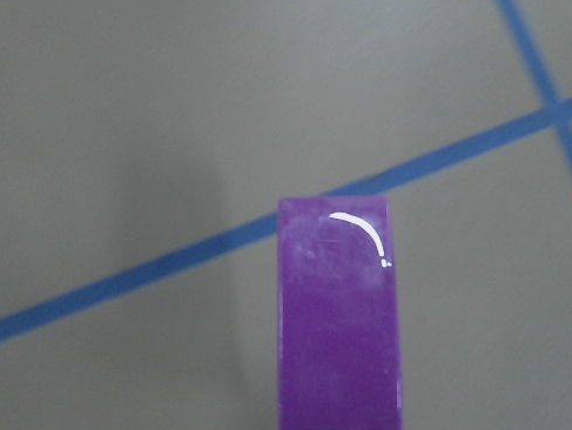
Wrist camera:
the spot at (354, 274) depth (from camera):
146 millimetres
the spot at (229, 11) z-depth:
273 millimetres
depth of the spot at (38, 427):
248 millimetres
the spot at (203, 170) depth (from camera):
262 millimetres
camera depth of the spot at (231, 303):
254 millimetres
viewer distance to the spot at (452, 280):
256 millimetres
